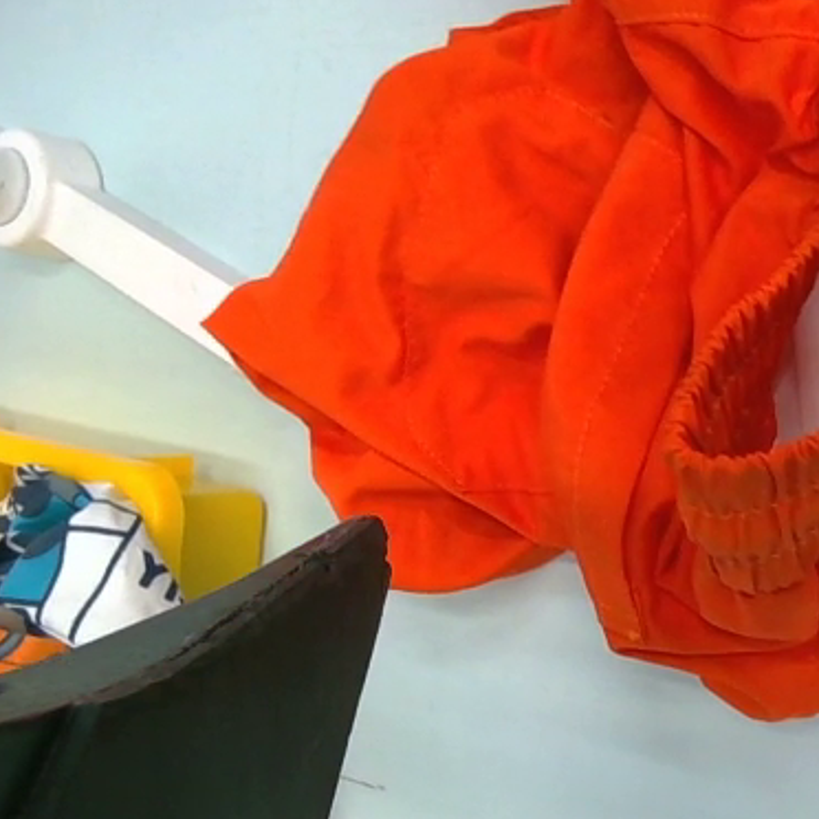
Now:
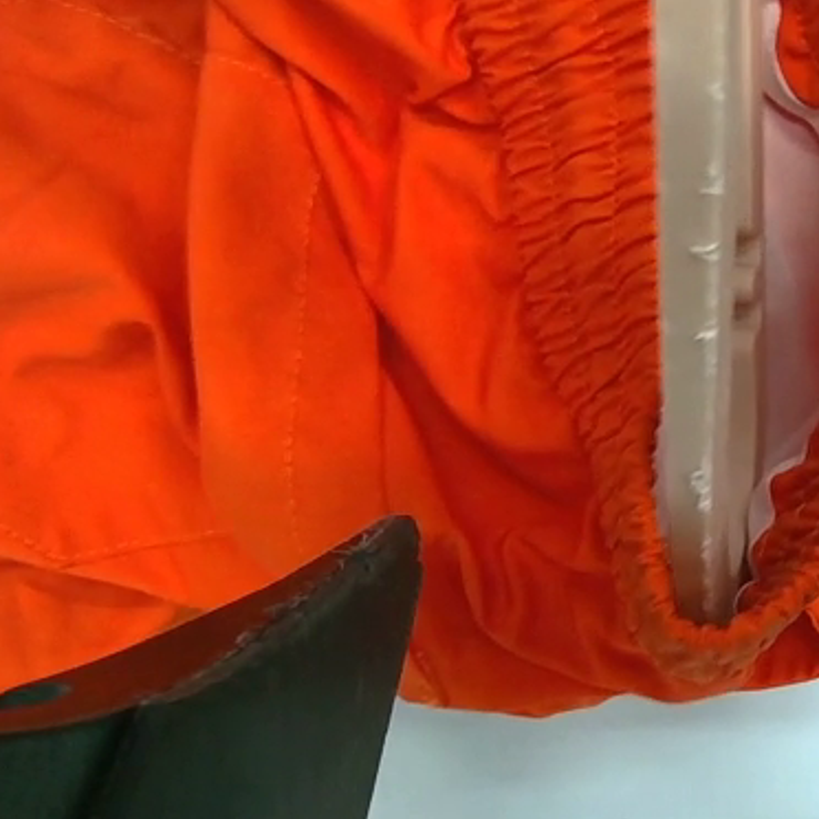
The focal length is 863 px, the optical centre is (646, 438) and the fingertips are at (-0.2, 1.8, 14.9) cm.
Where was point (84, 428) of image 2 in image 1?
[495, 395]
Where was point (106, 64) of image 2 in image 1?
[574, 140]
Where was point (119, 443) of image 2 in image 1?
[515, 412]
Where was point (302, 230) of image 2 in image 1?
[653, 260]
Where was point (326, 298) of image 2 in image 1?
[657, 312]
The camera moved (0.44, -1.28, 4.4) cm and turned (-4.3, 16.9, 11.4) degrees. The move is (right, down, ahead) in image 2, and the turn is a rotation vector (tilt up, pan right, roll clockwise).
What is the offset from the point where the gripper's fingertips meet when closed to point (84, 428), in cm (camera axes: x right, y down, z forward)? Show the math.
Match in image 1: (495, 395)
Lens distortion: small
Without the rotation = (495, 395) rotated by (4.3, -16.9, -11.4) degrees = (196, 383)
Disparity in x = 196 − 84 = 112 px
Pixels from centre = 196 − 646 = -450 px
Depth = (focal length × move right − pixels from centre × move ahead) ÷ disparity = (863 × 0.44 − (-450) × 4.4) ÷ 112 = (379.72 − (-1980)) ÷ 112 = 2359.72 ÷ 112 = 21.1 cm
Right of the camera ≈ -13.9 cm
Down from the camera ≈ -0.2 cm
Offset = (right, down, depth) − fingertips = (-13.9, -0.2, 21.1) − (-0.2, 1.8, 14.9) = (-13.7, -2.0, 6.2) cm
Between the fingers? no
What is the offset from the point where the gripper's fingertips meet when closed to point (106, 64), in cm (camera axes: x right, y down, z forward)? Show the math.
Match in image 1: (574, 140)
Lens distortion: small
Without the rotation = (574, 140) rotated by (4.3, -16.9, -11.4) degrees = (224, 86)
Disparity in x = 224 − 106 = 118 px
Pixels from centre = 224 − 646 = -422 px
Depth = (focal length × move right − pixels from centre × move ahead) ÷ disparity = (863 × 0.44 − (-422) × 4.4) ÷ 118 = (379.72 − (-1856.8)) ÷ 118 = 2236.52 ÷ 118 = 19.0 cm
Right of the camera = (x − centre x) × depth ÷ focal length = (106 − 646) × 19.0 ÷ 863 = -11.9 cm
Down from the camera = (y − centre y) × depth ÷ focal length = (64 − 438) × 19.0 ÷ 863 = -8.2 cm
Offset = (right, down, depth) − fingertips = (-11.9, -8.2, 19.0) − (-0.2, 1.8, 14.9) = (-11.7, -10.0, 4.1) cm
Between the fingers? no
